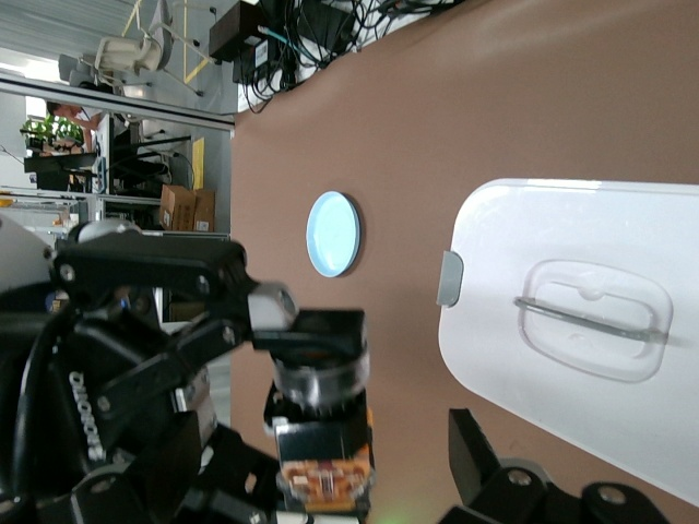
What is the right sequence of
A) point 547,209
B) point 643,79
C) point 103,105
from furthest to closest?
point 103,105, point 643,79, point 547,209

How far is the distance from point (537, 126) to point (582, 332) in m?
0.312

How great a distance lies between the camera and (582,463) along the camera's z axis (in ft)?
1.703

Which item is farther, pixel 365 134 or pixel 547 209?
pixel 365 134

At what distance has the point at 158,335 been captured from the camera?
225mm

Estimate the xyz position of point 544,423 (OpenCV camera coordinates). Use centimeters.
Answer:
(18.7, 15.5, 40.9)

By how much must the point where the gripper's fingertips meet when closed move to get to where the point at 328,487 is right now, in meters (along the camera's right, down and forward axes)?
(-0.002, 0.059, 0.059)

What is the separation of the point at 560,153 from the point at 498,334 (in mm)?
265

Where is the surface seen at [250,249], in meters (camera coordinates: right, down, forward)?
(-0.309, -0.044, 1.288)

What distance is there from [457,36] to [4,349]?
2.306ft

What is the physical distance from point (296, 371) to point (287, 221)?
0.930 meters

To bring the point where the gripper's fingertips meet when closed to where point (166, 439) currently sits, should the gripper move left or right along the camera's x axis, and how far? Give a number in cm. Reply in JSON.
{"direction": "left", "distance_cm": 4.5}

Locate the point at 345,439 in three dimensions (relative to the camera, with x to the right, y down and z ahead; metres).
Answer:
(-0.003, 0.089, 0.214)

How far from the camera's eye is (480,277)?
0.461 metres

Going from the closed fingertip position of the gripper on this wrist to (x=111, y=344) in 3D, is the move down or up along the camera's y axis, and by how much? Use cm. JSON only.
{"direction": "up", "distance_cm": 1.9}

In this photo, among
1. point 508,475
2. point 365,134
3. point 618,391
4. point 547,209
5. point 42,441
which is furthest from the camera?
point 365,134

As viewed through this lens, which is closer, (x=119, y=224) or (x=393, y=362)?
(x=119, y=224)

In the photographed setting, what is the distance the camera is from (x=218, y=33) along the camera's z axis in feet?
3.966

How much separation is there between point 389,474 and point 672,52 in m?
0.775

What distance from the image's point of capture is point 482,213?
46.0 centimetres

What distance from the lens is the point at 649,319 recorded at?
0.339 m

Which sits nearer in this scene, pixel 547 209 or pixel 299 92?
pixel 547 209

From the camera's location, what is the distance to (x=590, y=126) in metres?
0.513

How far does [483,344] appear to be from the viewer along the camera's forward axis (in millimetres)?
458

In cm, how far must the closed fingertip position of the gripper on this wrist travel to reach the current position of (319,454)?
6.6

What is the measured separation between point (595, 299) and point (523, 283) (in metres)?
0.069

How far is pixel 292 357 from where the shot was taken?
205mm
